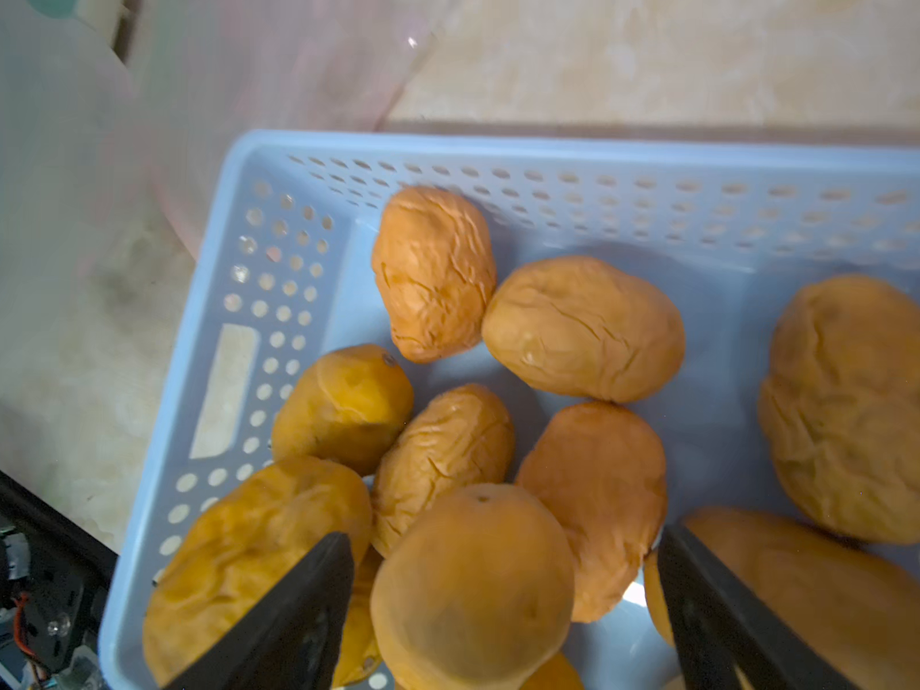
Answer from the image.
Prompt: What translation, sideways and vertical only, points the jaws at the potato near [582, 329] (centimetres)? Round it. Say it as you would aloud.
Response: Right: three centimetres and up: two centimetres

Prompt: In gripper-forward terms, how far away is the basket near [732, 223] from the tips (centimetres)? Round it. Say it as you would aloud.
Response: Ten centimetres

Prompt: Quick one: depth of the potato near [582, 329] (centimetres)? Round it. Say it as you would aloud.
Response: Sixteen centimetres

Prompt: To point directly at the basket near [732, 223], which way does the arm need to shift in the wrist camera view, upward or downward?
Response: Up

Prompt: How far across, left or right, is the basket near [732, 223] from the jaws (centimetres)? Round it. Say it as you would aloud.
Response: Right: nine centimetres

